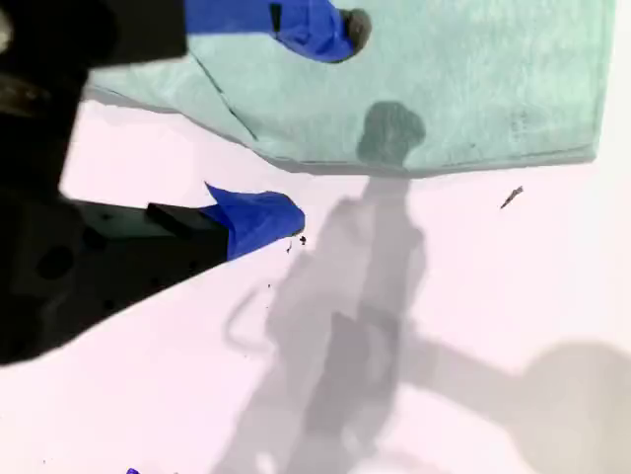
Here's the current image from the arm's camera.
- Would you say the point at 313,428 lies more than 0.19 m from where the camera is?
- No
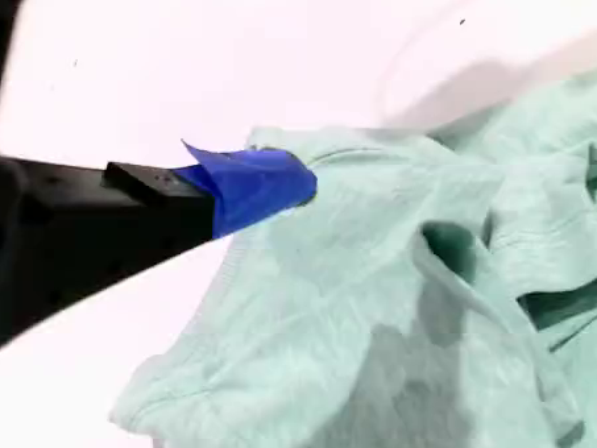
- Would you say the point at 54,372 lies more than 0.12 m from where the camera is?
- Yes
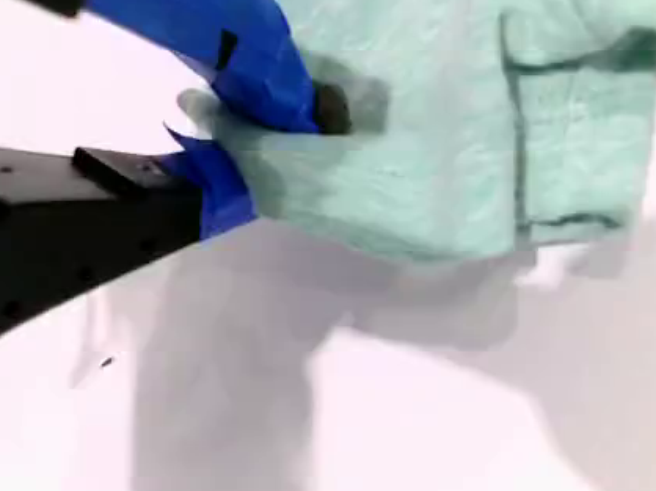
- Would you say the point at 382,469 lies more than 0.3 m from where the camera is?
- No
